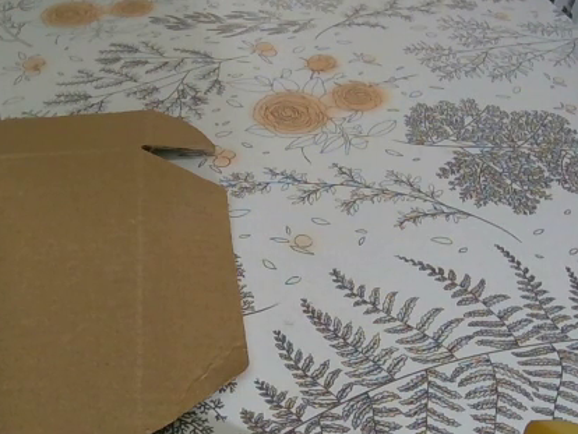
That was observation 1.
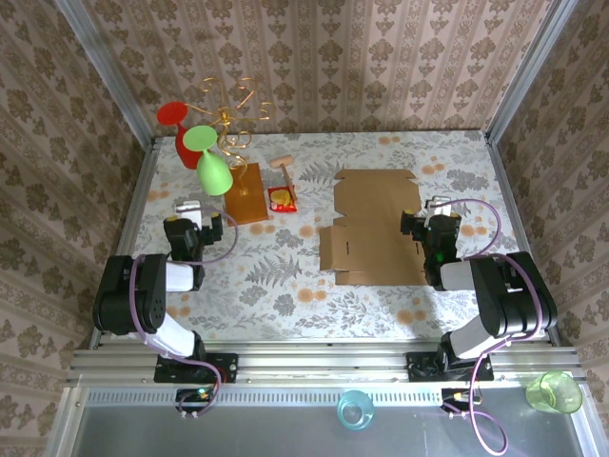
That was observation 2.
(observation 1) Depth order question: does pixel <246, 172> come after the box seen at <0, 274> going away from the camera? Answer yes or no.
yes
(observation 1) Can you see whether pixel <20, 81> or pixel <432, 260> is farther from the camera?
Looks like pixel <20, 81>.
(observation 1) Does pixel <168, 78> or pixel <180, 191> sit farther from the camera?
Pixel <168, 78> is the more distant one.
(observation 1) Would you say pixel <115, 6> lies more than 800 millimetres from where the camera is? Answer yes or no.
no
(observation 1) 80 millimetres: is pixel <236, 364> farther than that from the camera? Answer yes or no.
yes
